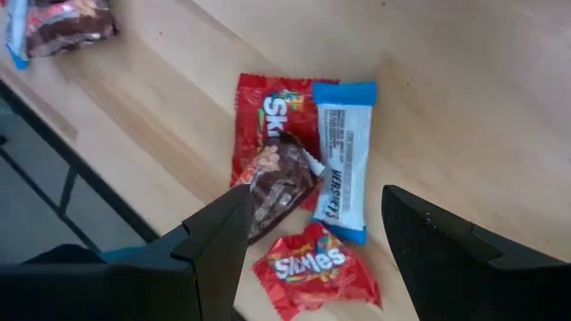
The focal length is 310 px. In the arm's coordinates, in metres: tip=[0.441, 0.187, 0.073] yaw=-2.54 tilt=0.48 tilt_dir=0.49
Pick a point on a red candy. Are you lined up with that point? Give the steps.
Red candy: pixel (312, 273)
Where the gripper would land: (368, 153)
Offset right in the image ~ -0.029 m
Offset up in the image ~ -0.086 m
Image right, in the arm's axes = (cos(yaw), sin(yaw)) = (cos(-2.54), sin(-2.54)) = (-0.824, -0.566)
Image up, in the arm's axes = (-sin(yaw), cos(yaw)) = (0.566, -0.824)
Move = offset right * image right + offset up * image up = -0.029 * (-0.824, -0.566) + (-0.086) * (0.566, -0.824) = (-0.025, 0.087) m
New position = tip + move = (0.441, 0.187) + (-0.025, 0.087) = (0.416, 0.274) m
Distance to move = sqrt((-0.025)**2 + 0.087**2) = 0.091 m
Lined up (within 0.02 m)? 0.091 >= 0.02, so no
